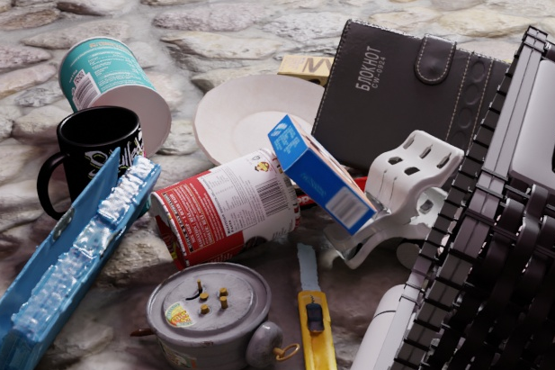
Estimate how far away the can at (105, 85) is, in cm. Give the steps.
Opposite edges: (62, 58), (171, 125)
Real size ≈ 15.0 cm
Size in pixels = √((171 − 62)² + (125 − 58)²) = 128 px
Focal length ≈ 830 px
Depth = focal length × real size ÷ size in pixels = 830 × 15.0 ÷ 128 = 97.3 cm
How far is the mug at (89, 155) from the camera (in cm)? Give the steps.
Opposite edges: (36, 187), (137, 116)
Real size ≈ 12.6 cm
Size in pixels = √((137 − 36)² + (187 − 116)²) = 123 px
Depth = focal length × real size ÷ size in pixels = 830 × 12.6 ÷ 123 = 85.0 cm
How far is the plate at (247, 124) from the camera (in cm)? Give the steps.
Opposite edges: (194, 131), (324, 91)
Real size ≈ 15.1 cm
Size in pixels = √((324 − 194)² + (131 − 91)²) = 136 px
Depth = focal length × real size ÷ size in pixels = 830 × 15.1 ÷ 136 = 92.2 cm
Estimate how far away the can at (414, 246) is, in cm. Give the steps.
Opposite edges: (430, 201), (401, 265)
Real size ≈ 6.8 cm
Size in pixels = √((430 − 401)² + (265 − 201)²) = 70 px
Depth = focal length × real size ÷ size in pixels = 830 × 6.8 ÷ 70 = 80.6 cm
